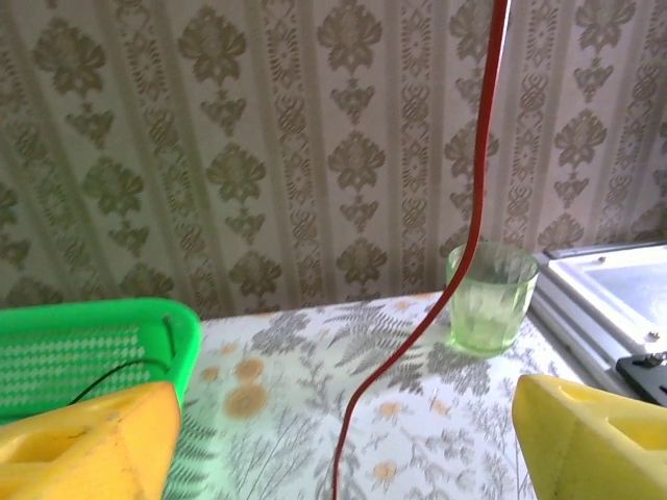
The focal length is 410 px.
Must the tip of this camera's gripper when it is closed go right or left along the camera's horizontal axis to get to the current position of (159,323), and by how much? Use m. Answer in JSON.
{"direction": "left", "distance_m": 0.151}

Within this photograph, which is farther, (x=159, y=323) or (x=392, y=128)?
(x=392, y=128)

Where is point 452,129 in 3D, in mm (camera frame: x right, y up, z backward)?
(135, 142, -474)

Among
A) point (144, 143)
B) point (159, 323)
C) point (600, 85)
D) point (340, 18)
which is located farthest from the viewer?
point (600, 85)

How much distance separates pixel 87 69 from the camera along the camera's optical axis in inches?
15.91

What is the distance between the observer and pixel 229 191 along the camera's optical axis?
47.8cm

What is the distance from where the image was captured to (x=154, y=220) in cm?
48.3

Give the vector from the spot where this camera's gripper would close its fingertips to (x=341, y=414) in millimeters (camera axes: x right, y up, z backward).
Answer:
(2, -108, -259)

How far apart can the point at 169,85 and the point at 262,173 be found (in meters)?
0.131

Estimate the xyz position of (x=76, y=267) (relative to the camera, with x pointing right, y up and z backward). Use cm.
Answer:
(-32.4, -2.1, -50.0)

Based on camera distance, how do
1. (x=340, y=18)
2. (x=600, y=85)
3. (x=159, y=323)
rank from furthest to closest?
1. (x=600, y=85)
2. (x=340, y=18)
3. (x=159, y=323)

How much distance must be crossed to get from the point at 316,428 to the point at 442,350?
0.152m

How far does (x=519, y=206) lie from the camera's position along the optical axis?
1.742 feet

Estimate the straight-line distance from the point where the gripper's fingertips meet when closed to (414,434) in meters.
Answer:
0.269

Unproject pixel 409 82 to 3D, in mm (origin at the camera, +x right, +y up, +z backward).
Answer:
(79, 185, -445)

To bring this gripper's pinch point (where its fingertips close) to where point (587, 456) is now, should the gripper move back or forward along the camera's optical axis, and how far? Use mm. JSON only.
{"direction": "back", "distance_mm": 26}

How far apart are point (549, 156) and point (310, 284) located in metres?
0.348

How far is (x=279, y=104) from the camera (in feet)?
1.443

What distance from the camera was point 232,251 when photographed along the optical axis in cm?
51.4

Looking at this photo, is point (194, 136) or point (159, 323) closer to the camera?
point (159, 323)

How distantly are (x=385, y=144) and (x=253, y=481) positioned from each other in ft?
1.189

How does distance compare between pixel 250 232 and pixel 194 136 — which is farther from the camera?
pixel 250 232

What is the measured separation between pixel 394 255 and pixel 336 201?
0.368 ft

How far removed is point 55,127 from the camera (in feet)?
1.395

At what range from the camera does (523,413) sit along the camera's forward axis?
0.294 feet

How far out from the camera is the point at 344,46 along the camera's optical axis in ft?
1.381

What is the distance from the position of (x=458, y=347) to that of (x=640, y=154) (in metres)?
0.364
